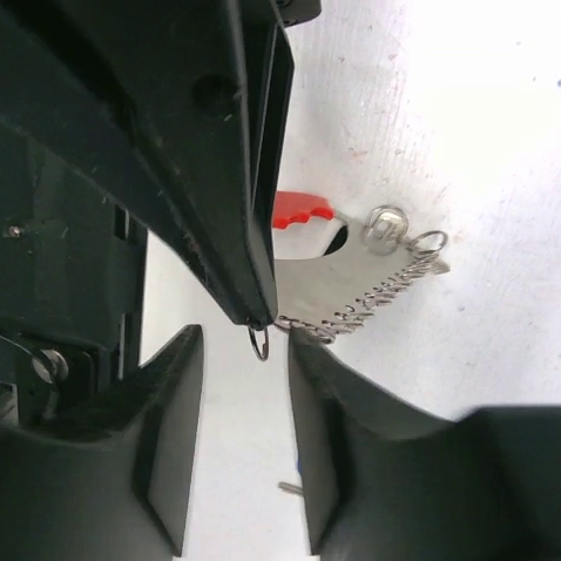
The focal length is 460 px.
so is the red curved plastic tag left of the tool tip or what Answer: nope
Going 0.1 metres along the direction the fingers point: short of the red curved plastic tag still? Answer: yep
